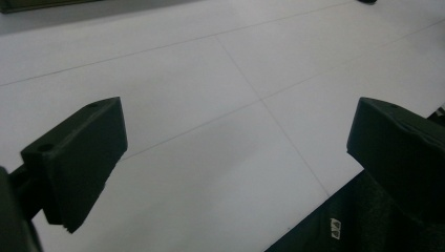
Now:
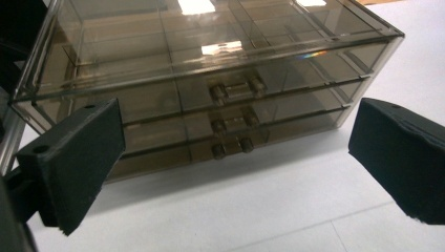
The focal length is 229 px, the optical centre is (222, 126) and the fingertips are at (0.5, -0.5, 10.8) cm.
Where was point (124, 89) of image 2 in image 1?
out of view
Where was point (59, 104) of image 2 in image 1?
out of view
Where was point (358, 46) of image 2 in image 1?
out of view
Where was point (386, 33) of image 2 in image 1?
out of view
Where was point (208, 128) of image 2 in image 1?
out of view
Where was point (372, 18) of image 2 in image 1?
out of view
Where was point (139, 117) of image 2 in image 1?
out of view
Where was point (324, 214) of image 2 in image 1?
[208, 30]
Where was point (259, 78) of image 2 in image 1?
out of view
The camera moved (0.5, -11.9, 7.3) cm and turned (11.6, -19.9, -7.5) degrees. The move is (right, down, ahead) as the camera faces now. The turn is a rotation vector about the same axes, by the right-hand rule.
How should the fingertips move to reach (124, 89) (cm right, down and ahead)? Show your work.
In image 1: out of view, so can't triangulate
Depth ≈ 12.7 cm
Right of the camera = (x − centre x) × depth / focal length = (124 − 222) × 12.7 / 229 = -5.4 cm
Down from the camera = (y − centre y) × depth / focal length = (89 − 126) × 12.7 / 229 = -2.1 cm
Offset = (right, down, depth) − fingertips = (-5.4, -2.1, 12.7) − (0.5, -0.5, 10.8) = (-5.9, -1.6, 1.9) cm
Between the fingers? no
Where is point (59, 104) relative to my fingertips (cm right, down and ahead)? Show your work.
In image 1: out of view, so can't triangulate
Depth ≈ 12.2 cm
Right of the camera = (x − centre x) × depth / focal length = (59 − 222) × 12.2 / 229 = -8.7 cm
Down from the camera = (y − centre y) × depth / focal length = (104 − 126) × 12.2 / 229 = -1.2 cm
Offset = (right, down, depth) − fingertips = (-8.7, -1.2, 12.2) − (0.5, -0.5, 10.8) = (-9.2, -0.7, 1.4) cm
Between the fingers? no
